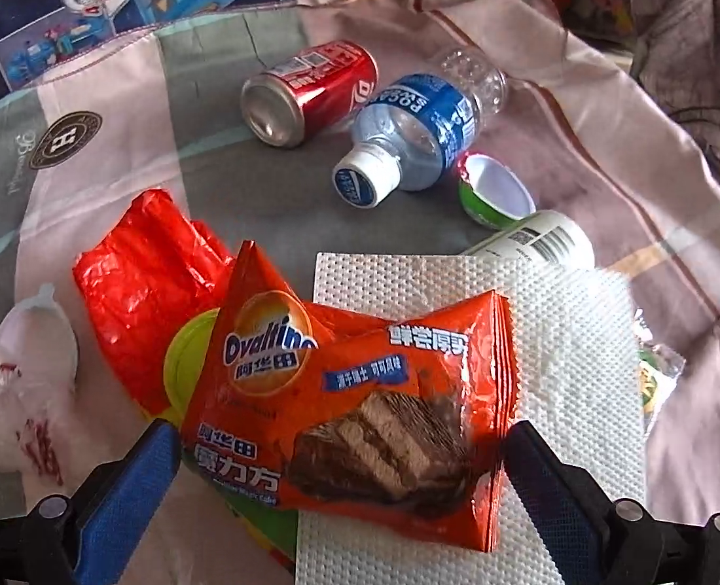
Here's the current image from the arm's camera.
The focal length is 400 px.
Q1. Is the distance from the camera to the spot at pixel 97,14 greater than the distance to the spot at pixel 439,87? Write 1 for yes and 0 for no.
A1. 1

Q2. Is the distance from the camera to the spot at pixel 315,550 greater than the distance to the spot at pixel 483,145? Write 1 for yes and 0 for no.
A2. 0

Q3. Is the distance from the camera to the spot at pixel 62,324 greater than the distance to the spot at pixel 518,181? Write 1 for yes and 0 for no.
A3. 0

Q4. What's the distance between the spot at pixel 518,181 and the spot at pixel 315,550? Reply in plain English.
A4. Looks like 0.238 m.

